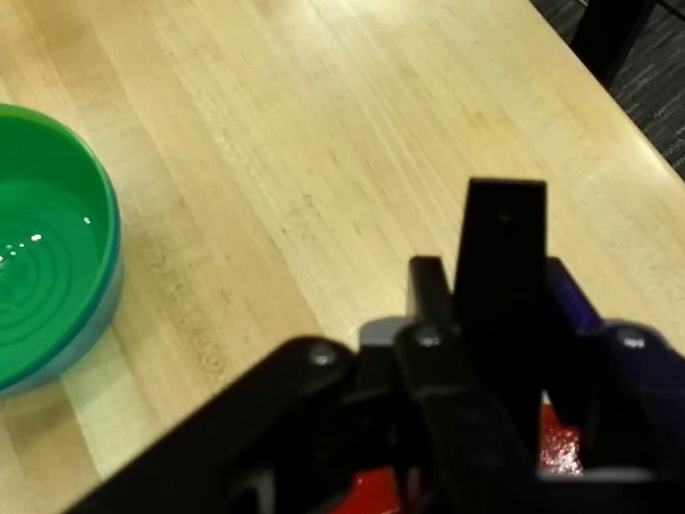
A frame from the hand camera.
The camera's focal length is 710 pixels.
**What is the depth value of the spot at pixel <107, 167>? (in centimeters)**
34.3 cm

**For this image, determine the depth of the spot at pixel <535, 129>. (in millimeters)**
343 mm

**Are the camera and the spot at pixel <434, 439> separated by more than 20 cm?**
no

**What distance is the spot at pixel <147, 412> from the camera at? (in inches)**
11.9 in

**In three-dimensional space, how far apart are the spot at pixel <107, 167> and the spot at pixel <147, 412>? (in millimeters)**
119 mm

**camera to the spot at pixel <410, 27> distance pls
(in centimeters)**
36.8 cm

